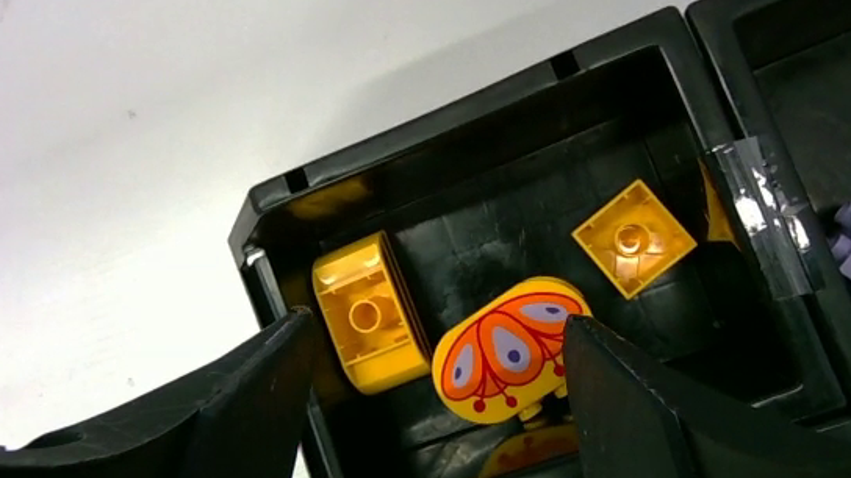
If you guide a person sharing the camera's view toward the black tray located at (822, 46) by clock directions, with 12 straight ahead, is it closer to 9 o'clock or 3 o'clock?
Answer: 3 o'clock
If you cut the picture in two and binned the half without the part of the black tray located at (822, 46), which half, right or left, did you bin?
Answer: left
